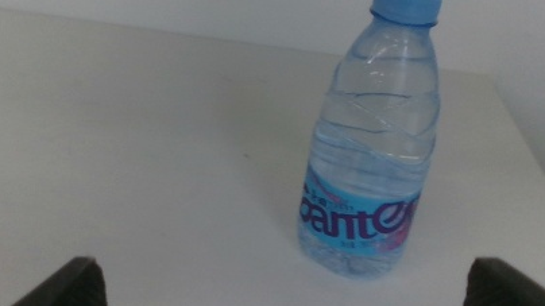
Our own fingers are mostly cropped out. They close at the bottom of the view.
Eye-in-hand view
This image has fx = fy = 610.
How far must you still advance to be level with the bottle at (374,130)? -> 7.2 in
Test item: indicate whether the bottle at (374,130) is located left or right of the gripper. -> Right
